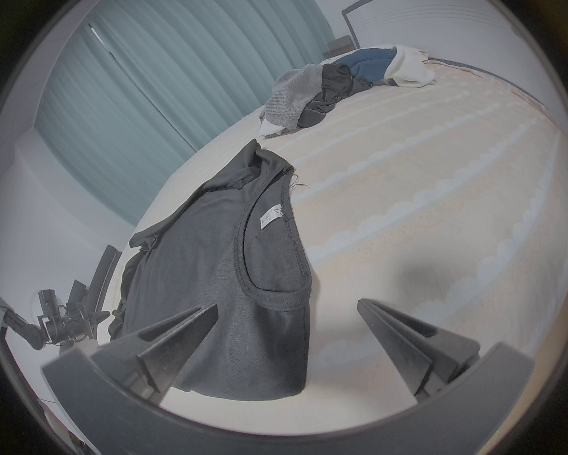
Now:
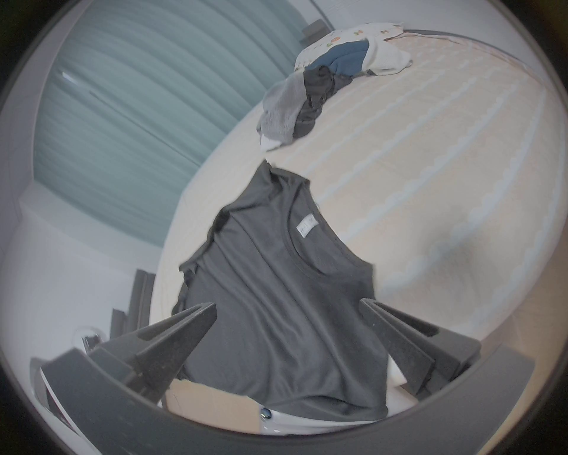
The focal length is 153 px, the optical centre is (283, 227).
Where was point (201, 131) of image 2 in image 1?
[206, 117]
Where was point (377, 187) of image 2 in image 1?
[398, 179]
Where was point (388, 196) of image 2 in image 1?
[415, 191]
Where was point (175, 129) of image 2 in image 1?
[181, 109]
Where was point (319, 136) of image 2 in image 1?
[328, 126]
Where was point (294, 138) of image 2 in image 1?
[299, 126]
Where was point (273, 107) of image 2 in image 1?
[283, 87]
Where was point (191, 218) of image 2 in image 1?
[168, 199]
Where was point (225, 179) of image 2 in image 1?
[214, 163]
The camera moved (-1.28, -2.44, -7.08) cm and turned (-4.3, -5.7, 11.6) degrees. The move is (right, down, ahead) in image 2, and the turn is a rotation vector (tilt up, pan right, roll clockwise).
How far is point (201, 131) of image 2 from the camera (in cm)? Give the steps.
Match in image 1: (206, 117)
Lens distortion: too large to triangulate
Estimated depth: about 119.6 cm
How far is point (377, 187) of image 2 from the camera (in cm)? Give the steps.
Match in image 1: (398, 179)
Lens distortion: too large to triangulate
Estimated depth: about 17.7 cm
